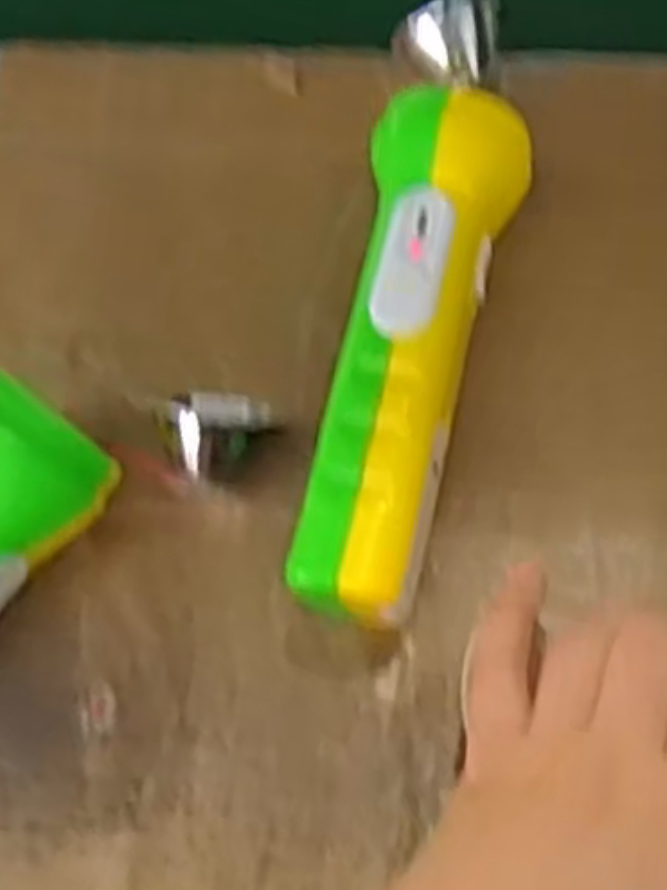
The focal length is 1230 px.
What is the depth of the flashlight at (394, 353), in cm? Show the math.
Opposite edges: (470, 85), (319, 608)
True span ≈ 16.8 cm
Span in the image = √((470 - 319)² + (608 - 85)²) = 544 px
Depth = focal length · true span / span in the image = 1230 · 16.8 / 544 = 38.0 cm
